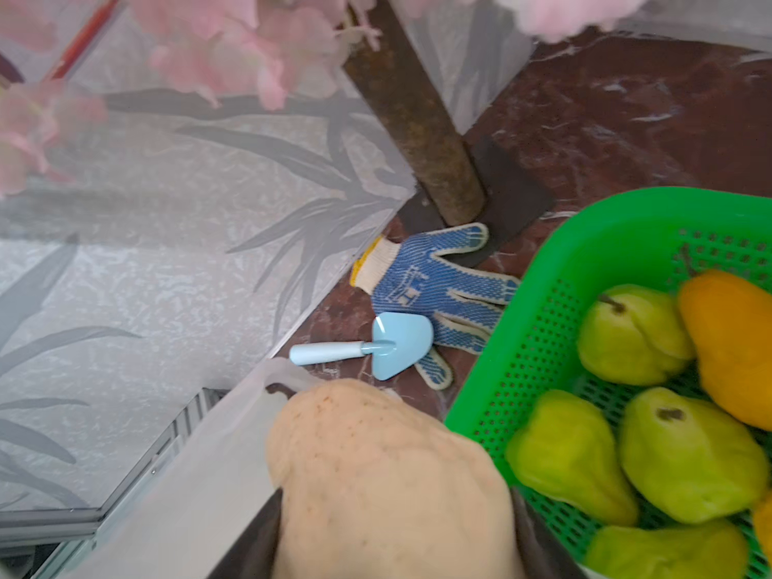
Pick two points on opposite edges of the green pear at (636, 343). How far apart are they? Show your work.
Real span: about 6.3 cm
Edges: (631, 385), (644, 287)
Span in pixels = sqrt((644 - 631)^2 + (385 - 287)^2) = 99 px
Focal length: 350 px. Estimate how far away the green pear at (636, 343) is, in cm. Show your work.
Depth = focal length * real span / span in pixels = 350 * 6.3 / 99 = 22.3 cm
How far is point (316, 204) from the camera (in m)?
0.485
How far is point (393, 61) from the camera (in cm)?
24.5
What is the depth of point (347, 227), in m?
0.531
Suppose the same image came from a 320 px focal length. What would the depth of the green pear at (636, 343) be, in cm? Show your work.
Depth = focal length * real span / span in pixels = 320 * 6.3 / 99 = 20.4 cm
